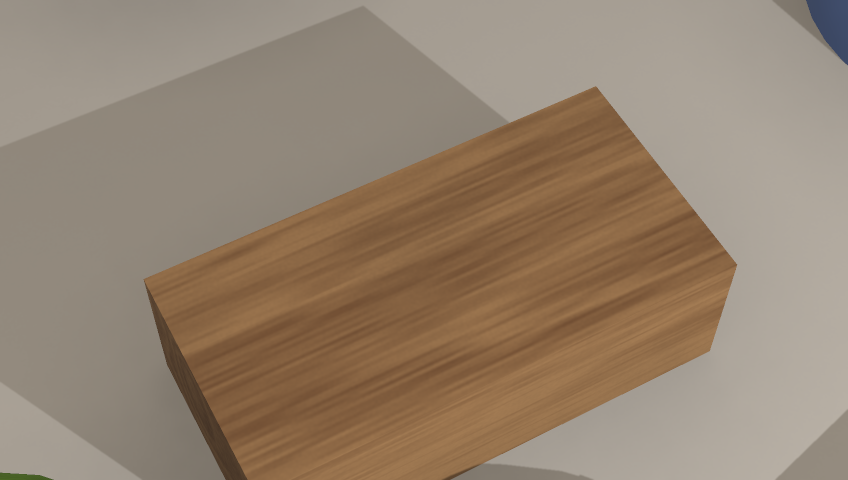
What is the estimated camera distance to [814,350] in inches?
12.59

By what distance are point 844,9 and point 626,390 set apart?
0.372 ft

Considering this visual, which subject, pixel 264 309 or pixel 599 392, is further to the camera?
pixel 599 392

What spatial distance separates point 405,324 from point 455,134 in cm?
8.1

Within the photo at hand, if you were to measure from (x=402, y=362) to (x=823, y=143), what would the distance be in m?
0.130

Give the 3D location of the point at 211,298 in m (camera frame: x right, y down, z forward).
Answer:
(-0.041, 0.011, 0.287)

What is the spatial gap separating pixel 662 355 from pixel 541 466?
0.111 feet

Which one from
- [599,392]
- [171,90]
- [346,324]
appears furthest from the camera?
[171,90]

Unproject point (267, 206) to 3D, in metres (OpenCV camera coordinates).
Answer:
(-0.036, -0.008, 0.341)

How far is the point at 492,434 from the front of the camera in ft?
0.970

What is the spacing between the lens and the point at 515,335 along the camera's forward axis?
0.928ft

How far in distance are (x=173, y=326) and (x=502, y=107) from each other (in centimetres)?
11.0

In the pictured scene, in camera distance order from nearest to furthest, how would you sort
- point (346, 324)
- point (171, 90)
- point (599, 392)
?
point (346, 324)
point (599, 392)
point (171, 90)

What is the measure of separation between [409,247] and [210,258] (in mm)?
39

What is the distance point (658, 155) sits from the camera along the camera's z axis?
35.0 centimetres

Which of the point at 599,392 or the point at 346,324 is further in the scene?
the point at 599,392

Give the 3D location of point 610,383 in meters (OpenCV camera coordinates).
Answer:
(0.038, 0.029, 0.306)

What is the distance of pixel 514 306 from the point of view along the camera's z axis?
287 millimetres

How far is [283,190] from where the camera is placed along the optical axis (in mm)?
343

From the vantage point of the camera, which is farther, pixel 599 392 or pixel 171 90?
pixel 171 90

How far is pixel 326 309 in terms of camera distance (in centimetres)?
28.6

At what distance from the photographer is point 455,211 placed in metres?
0.299

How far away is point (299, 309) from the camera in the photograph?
0.286 m
